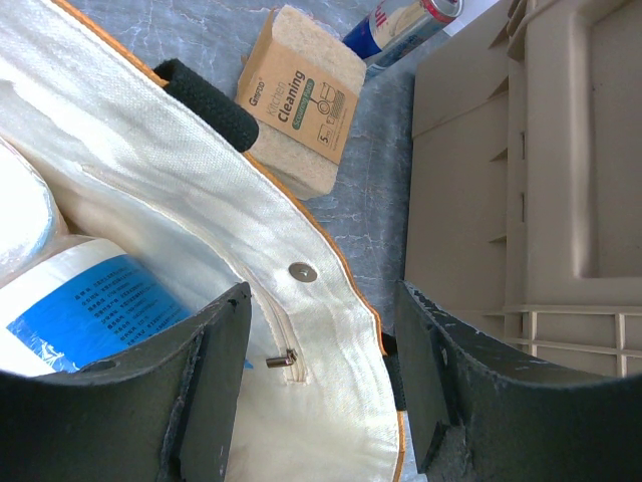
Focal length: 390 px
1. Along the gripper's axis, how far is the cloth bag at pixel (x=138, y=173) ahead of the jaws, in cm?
3.1 centimeters
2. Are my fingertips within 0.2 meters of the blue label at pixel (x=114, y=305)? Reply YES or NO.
YES
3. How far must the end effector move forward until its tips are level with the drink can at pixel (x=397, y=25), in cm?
30.2 centimeters
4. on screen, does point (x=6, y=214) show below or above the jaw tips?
above
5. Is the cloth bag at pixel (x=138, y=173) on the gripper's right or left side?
left
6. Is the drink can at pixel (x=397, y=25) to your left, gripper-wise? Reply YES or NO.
NO
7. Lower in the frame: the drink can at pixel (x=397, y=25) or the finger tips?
the finger tips
